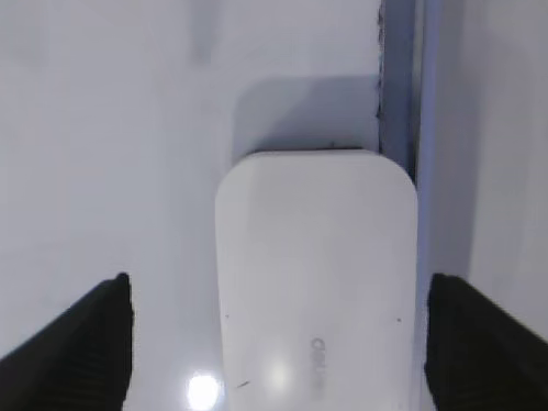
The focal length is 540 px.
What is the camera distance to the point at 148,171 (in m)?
0.19

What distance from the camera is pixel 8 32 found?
0.561 ft

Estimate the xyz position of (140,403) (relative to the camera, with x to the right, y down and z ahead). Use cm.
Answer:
(-5.4, 7.9, 21.9)

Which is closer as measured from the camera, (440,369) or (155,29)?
(440,369)

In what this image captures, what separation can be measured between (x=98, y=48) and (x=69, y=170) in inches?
1.68

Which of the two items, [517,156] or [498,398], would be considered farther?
[517,156]

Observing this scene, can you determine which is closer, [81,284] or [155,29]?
[155,29]

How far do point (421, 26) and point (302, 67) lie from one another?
4.1cm

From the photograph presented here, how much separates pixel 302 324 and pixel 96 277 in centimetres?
8.1

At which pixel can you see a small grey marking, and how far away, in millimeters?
(316, 347), 173 millimeters

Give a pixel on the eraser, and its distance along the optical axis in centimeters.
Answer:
(314, 320), 17.0 centimeters

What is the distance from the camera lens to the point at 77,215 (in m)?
0.19

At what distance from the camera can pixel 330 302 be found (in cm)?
16.8

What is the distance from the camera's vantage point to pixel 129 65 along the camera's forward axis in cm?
17.4

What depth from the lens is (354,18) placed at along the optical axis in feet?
0.55

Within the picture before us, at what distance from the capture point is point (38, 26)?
0.559 ft

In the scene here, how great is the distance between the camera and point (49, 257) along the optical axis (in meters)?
0.20

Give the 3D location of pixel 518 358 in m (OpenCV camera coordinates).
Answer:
(0.038, 0.024, 0.084)

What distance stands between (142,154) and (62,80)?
0.03 metres
